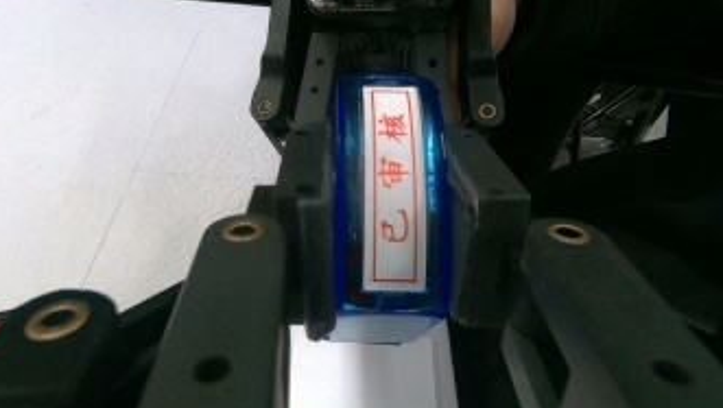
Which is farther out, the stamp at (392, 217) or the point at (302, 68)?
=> I think the point at (302, 68).
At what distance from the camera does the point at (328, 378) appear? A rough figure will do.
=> Its depth is about 23 cm.
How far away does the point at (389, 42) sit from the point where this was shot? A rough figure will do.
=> I'd say 16 cm.
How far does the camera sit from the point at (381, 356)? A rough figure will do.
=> The depth is 24 cm.
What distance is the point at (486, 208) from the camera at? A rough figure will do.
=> Close to 9 cm.
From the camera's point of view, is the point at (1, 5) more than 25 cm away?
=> yes
